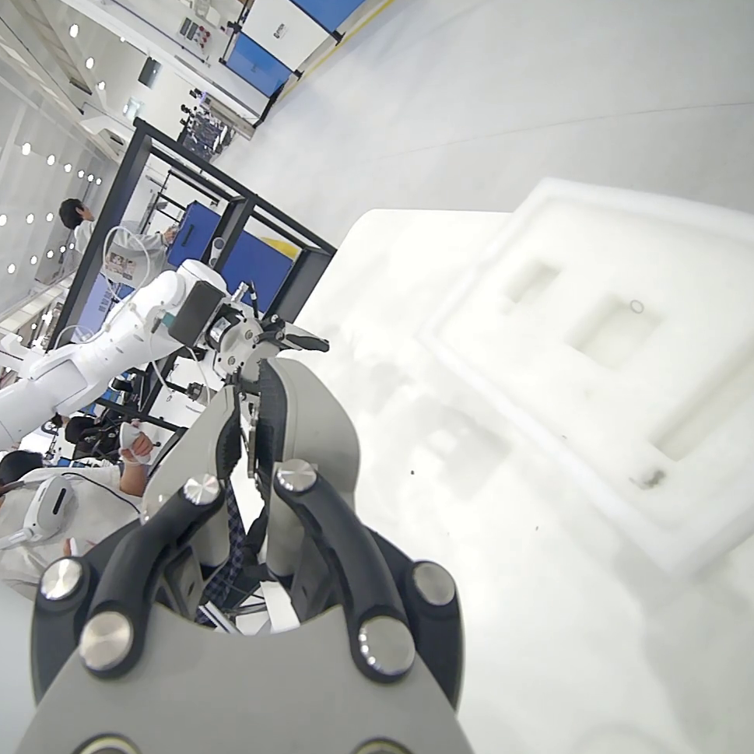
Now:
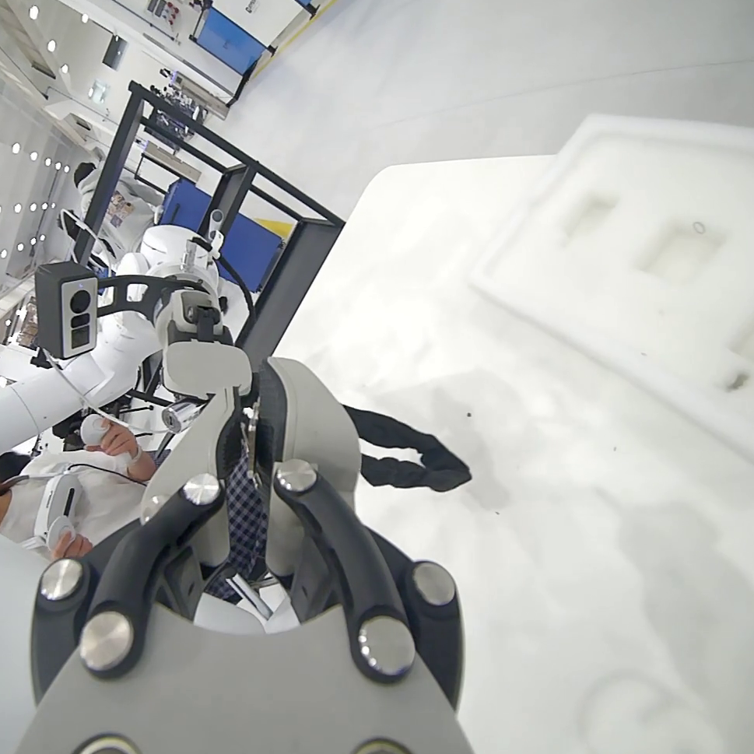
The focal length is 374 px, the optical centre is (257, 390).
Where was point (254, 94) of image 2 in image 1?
[279, 116]
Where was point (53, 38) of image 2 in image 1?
[91, 56]
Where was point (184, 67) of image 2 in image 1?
[213, 88]
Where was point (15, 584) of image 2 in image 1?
out of view
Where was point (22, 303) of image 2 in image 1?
[48, 308]
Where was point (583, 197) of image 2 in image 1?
[529, 264]
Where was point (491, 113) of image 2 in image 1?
[501, 147]
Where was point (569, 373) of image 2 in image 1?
[502, 444]
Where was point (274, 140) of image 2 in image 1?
[295, 162]
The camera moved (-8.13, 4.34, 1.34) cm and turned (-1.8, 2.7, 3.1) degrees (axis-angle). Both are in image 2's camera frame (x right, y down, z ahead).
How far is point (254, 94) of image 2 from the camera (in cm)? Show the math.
In image 1: (279, 116)
Lens distortion: too large to triangulate
Depth by eye ≈ 514.7 cm
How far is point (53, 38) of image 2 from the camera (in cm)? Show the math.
In image 1: (91, 56)
Lens distortion: too large to triangulate
Depth by eye ≈ 499.7 cm
